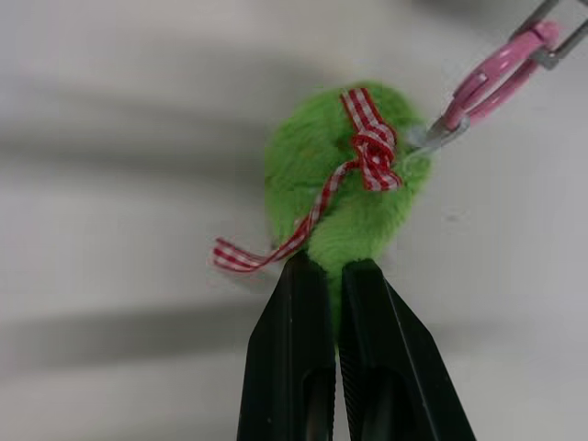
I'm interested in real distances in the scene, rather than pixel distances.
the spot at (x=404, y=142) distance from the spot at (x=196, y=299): 2.6 inches
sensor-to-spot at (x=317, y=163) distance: 3.6 inches
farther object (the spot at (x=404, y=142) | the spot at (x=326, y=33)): the spot at (x=326, y=33)
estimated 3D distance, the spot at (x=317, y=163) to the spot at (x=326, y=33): 1.9 inches
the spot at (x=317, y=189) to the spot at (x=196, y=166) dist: 1.3 inches
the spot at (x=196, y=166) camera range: 3.8 inches
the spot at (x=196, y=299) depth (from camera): 3.8 inches
